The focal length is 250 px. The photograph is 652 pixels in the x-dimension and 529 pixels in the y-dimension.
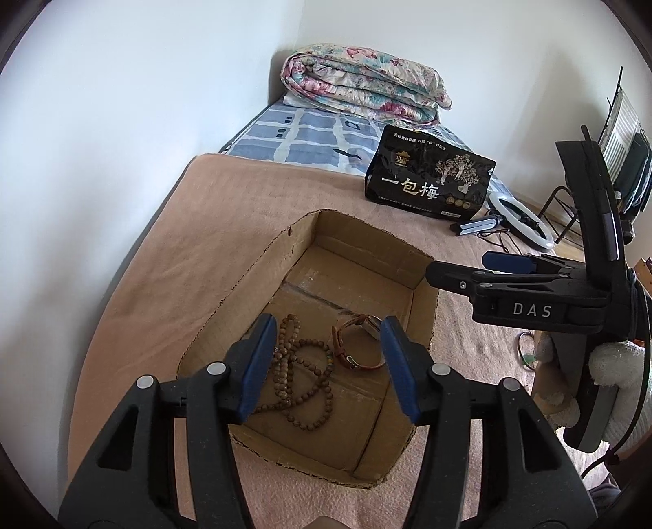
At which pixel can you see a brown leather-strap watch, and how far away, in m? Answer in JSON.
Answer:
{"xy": [358, 346], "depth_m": 0.252}

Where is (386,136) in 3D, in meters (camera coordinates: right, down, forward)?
(0.099, -0.200, 0.376)

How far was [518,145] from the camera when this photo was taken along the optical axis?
1.364 metres

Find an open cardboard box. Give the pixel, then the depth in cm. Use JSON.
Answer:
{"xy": [228, 301], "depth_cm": 19.9}

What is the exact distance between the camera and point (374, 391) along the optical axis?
0.720 ft

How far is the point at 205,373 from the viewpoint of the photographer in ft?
0.233

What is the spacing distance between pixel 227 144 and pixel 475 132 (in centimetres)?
161.6

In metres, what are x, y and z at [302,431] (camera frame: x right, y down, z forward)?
(-0.021, 0.155, 0.181)

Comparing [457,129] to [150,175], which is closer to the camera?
[150,175]

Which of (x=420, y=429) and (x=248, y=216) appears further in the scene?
(x=248, y=216)

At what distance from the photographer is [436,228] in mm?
448

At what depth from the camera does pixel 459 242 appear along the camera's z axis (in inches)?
16.99

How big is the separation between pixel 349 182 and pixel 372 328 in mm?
321

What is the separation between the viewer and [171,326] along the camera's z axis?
0.224m

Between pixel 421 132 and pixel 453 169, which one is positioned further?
pixel 453 169

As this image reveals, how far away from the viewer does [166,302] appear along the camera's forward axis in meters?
0.241

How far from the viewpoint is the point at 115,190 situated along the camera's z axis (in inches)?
8.96

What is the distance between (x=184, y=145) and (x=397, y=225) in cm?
42.0

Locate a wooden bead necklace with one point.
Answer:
(303, 374)

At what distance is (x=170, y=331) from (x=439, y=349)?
0.308 m
